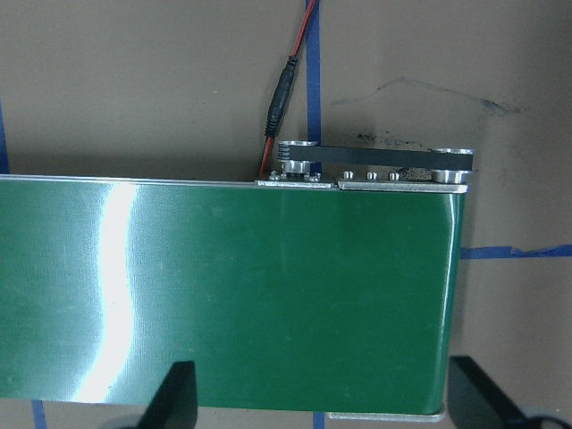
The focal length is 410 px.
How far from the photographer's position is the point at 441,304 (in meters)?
0.26

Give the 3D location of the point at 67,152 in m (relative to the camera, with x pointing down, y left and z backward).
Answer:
(-0.045, 0.171, -0.315)

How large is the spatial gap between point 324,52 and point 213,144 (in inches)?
4.20

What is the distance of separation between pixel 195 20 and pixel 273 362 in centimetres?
24.5

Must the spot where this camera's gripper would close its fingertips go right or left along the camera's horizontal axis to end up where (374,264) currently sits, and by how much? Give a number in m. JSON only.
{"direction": "right", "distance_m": 0.041}

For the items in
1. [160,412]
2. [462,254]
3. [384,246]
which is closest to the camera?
[160,412]

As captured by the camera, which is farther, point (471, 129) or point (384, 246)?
point (471, 129)

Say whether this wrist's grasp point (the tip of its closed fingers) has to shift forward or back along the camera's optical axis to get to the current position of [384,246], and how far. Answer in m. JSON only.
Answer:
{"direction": "forward", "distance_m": 0.096}

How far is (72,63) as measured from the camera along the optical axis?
0.30 metres

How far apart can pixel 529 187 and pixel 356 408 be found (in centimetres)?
21.0

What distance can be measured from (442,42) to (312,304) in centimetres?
20.9

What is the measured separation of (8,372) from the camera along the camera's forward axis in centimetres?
27.3

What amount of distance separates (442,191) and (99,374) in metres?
0.25

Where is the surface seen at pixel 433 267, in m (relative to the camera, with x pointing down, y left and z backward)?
(0.035, -0.089, -0.258)

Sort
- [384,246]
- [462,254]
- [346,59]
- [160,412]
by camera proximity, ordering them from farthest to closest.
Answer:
[462,254] → [346,59] → [384,246] → [160,412]

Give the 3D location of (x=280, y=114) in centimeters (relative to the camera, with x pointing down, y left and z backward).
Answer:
(-7.1, 0.8, -30.2)

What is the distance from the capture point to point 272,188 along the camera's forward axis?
0.821ft

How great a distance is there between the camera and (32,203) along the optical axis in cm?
25.5

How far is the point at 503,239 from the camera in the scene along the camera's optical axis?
12.81 inches

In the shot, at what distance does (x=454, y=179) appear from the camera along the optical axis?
0.815 ft

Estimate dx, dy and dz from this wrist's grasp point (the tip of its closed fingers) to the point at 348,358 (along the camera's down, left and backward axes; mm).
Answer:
(35, -26, -108)

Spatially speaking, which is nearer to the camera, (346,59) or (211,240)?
(211,240)

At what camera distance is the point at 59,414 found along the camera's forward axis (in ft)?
1.18

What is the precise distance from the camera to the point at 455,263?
0.851 ft

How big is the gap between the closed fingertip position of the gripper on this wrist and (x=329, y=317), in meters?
0.10

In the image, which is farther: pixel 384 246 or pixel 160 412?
pixel 384 246

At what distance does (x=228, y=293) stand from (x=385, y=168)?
12.8cm
